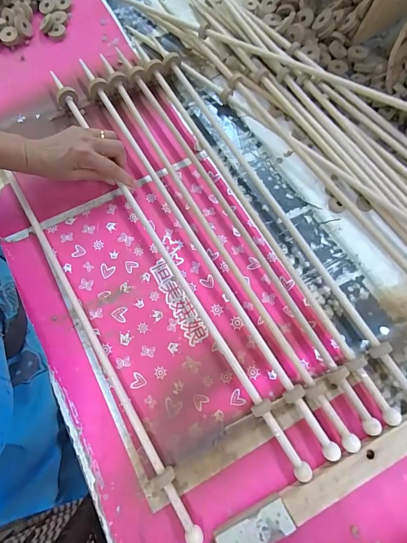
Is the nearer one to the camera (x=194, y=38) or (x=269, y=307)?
(x=269, y=307)

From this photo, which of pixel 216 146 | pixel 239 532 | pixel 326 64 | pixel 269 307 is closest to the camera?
pixel 239 532

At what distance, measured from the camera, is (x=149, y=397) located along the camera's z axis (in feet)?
1.266

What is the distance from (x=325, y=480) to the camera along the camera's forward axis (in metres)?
0.371

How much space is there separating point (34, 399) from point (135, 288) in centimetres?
18.3

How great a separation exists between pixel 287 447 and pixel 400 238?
1.072ft

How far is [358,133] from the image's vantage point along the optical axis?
53.5 centimetres

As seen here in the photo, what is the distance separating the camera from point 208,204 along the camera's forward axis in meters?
0.478

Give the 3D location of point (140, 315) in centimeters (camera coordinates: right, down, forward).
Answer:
(-9.0, 6.0, 41.5)

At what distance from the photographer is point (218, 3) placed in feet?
1.936

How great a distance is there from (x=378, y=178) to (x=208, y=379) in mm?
412

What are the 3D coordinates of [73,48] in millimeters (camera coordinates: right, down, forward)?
(-258, -441, 552)

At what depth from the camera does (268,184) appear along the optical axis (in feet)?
1.637

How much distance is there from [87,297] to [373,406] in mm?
383

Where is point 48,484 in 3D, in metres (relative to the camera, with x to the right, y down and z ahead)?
(-0.206, 0.278, 0.389)

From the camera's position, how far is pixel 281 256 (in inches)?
18.23

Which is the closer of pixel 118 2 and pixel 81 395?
pixel 81 395

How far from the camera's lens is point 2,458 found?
0.308 metres

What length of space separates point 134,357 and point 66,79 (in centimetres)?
51.3

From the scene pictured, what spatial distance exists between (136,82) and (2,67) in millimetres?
272

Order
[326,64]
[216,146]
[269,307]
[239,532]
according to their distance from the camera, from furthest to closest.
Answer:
[326,64]
[216,146]
[269,307]
[239,532]

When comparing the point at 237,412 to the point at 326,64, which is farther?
the point at 326,64

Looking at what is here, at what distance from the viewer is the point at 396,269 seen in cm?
47.9
